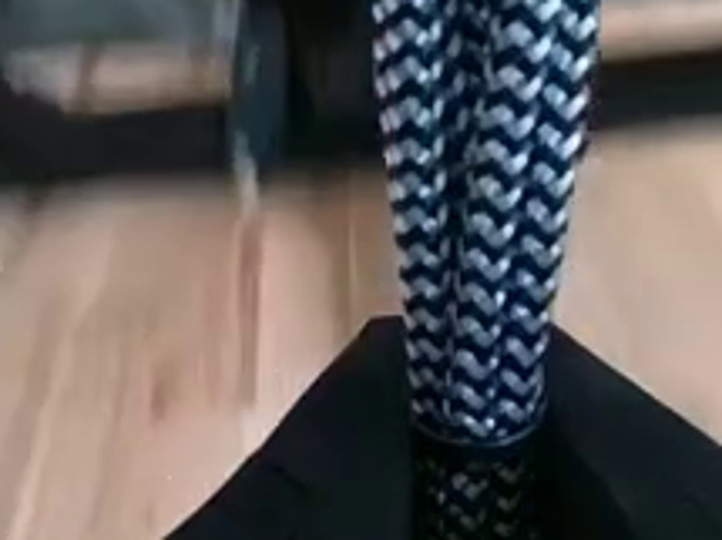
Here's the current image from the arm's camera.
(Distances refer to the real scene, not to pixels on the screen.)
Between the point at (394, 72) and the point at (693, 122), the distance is 21.4 inches.
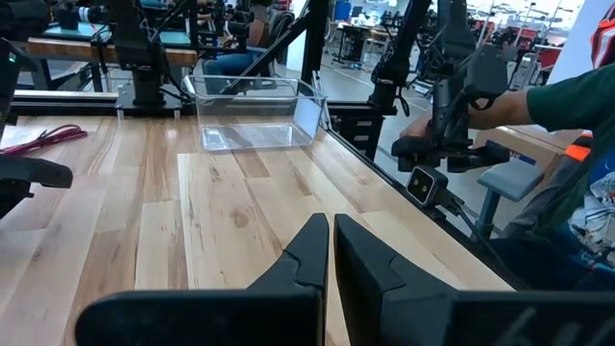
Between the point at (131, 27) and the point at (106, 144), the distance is 9.4 inches.
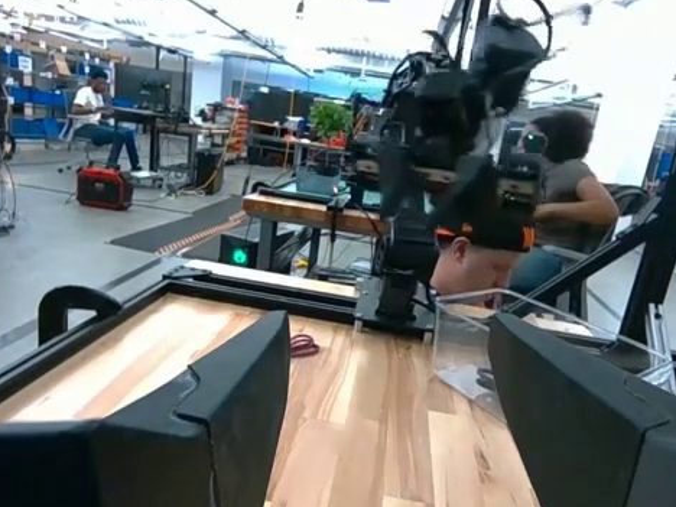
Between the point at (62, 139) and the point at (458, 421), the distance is 233.5 inches.
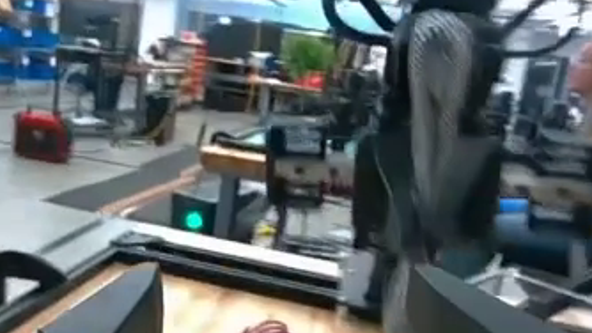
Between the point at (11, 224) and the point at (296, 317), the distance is 123.0 inches.
